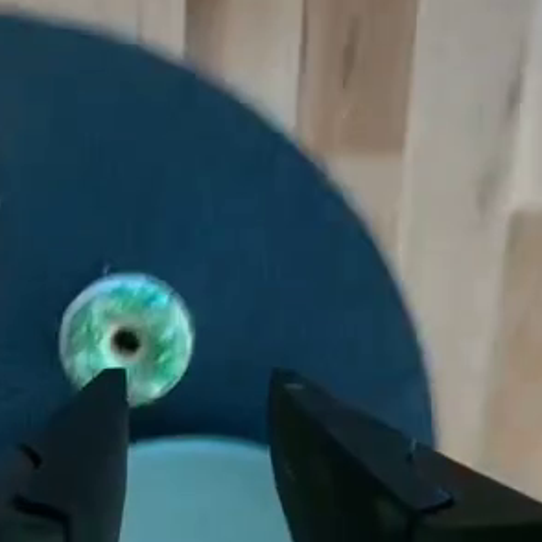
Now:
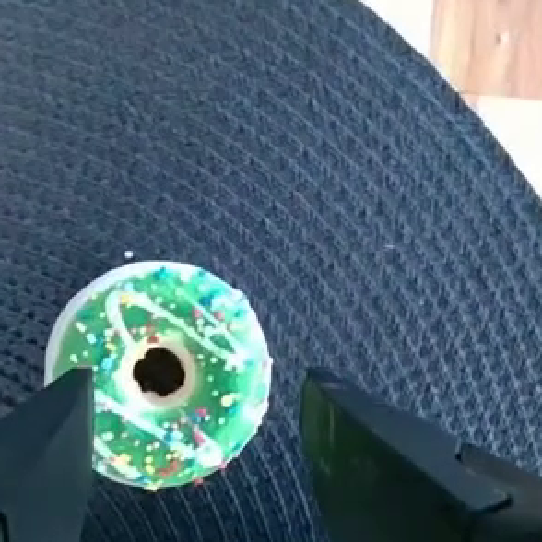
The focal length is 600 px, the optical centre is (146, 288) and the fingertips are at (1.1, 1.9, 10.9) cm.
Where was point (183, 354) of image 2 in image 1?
[133, 333]
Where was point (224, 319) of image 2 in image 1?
[155, 313]
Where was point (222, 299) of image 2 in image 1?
[156, 302]
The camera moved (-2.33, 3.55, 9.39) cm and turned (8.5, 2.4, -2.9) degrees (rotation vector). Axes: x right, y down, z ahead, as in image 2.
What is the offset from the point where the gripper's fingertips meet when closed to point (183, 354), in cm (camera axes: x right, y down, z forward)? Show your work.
Same point in image 1: (133, 333)
Lens distortion: small
With the camera's turn undone = (133, 333) rotated by (-8.5, -2.4, 2.9) degrees = (103, 423)
Parallax in x = 103 − 183 = -80 px
Pixels from centre = 103 − 146 = -43 px
Depth = (focal length × move right − pixels from centre × move ahead) ÷ parallax = (600 × (-2.33) − (-43) × 9.39) ÷ (-80) = (-1398 − (-403.77)) ÷ (-80) = -994.23 ÷ (-80) = 12.4 cm
Right of the camera = (x − centre x) × depth ÷ focal length = (183 − 146) × 12.4 ÷ 600 = 0.8 cm
Down from the camera = (y − centre y) × depth ÷ focal length = (354 − 288) × 12.4 ÷ 600 = 1.4 cm
Offset = (right, down, depth) − fingertips = (0.8, 1.4, 12.4) − (1.1, 1.9, 10.9) = (-0.3, -0.5, 1.5) cm
Between the fingers? no
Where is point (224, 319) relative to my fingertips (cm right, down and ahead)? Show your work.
Same point in image 1: (155, 313)
Lens distortion: small
With the camera's turn undone = (155, 313) rotated by (-8.5, -2.4, 2.9) degrees = (126, 403)
Parallax in x = 126 − 224 = -98 px
Pixels from centre = 126 − 146 = -20 px
Depth = (focal length × move right − pixels from centre × move ahead) ÷ parallax = (600 × (-2.33) − (-20) × 9.39) ÷ (-98) = (-1398 − (-187.8)) ÷ (-98) = -1210.2 ÷ (-98) = 12.3 cm
Right of the camera = (x − centre x) × depth ÷ focal length = (224 − 146) × 12.3 ÷ 600 = 1.6 cm
Down from the camera = (y − centre y) × depth ÷ focal length = (319 − 288) × 12.3 ÷ 600 = 0.6 cm
Offset = (right, down, depth) − fingertips = (1.6, 0.6, 12.3) − (1.1, 1.9, 10.9) = (0.5, -1.3, 1.4) cm
Between the fingers? no
